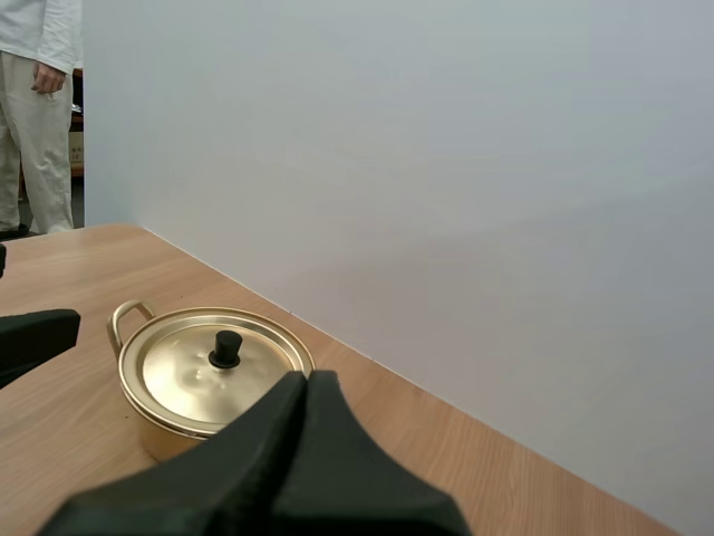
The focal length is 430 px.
The distance from the camera to the spot at x=49, y=128 comes out to 147.5 centimetres.
In the depth comparison of the spot at x=329, y=213 and the spot at x=222, y=382, the closer one is the spot at x=222, y=382.
The z-distance from the camera to the spot at x=674, y=317 is 41.5 centimetres.
Relative to the camera, the spot at x=401, y=278 sits at a depth of 53.0 centimetres.
The distance between the lens and the spot at x=466, y=377 is 52.7 centimetres.
The distance from the camera to the spot at x=258, y=455 comes out to 6.9 centimetres.
The actual distance between the spot at x=401, y=278 and the spot at x=258, y=455 is close to 46.7 centimetres.
